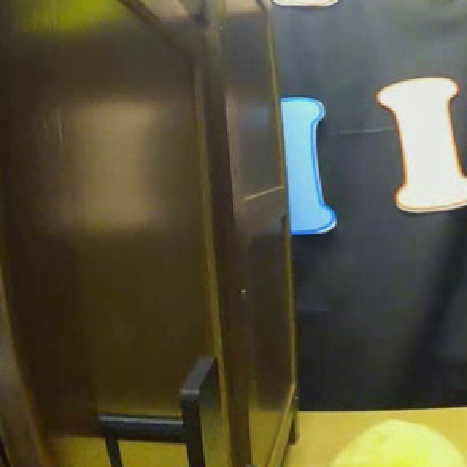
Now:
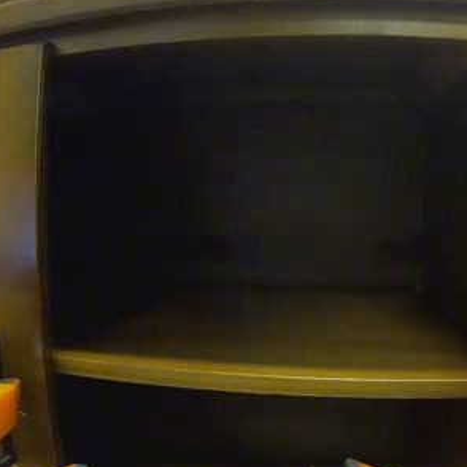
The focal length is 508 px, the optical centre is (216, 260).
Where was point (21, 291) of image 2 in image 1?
out of view
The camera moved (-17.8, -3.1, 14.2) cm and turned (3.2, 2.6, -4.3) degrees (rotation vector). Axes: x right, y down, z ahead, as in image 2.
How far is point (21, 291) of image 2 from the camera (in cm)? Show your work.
Same point in image 1: out of view, so can't triangulate
Depth by eye ≈ 29.3 cm
